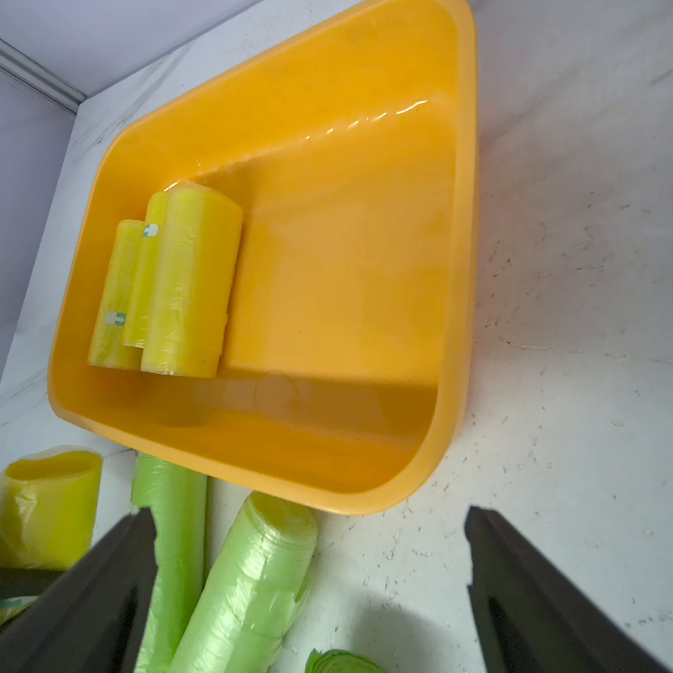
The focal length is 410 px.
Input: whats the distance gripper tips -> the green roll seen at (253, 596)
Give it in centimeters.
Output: Around 14.9 centimeters.
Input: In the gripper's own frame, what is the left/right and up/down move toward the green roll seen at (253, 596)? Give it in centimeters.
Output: Left 2.8 centimeters; down 13.3 centimeters.
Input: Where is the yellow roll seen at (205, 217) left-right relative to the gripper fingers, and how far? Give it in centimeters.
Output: Left 7.9 centimeters.
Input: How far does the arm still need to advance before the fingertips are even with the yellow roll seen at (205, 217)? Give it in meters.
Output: Around 0.242 meters.
